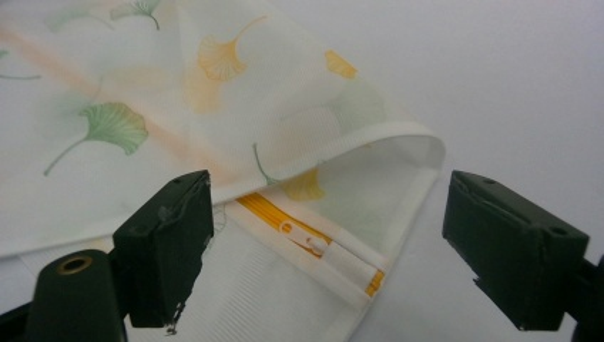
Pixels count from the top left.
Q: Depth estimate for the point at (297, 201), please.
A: 16.7 cm.
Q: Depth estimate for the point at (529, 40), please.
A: 28.2 cm.
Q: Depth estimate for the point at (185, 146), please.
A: 19.4 cm.
